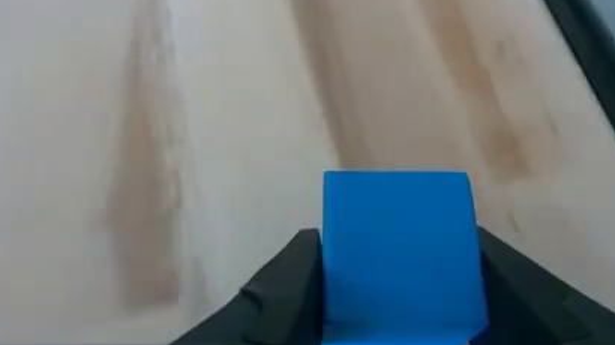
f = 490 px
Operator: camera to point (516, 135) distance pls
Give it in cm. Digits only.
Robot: 14.5
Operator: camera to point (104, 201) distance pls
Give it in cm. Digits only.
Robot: 12.0
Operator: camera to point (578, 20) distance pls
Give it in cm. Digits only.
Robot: 17.0
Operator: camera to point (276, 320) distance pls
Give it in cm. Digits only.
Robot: 6.7
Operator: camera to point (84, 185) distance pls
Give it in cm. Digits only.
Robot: 12.1
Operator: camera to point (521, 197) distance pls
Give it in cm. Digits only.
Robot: 13.6
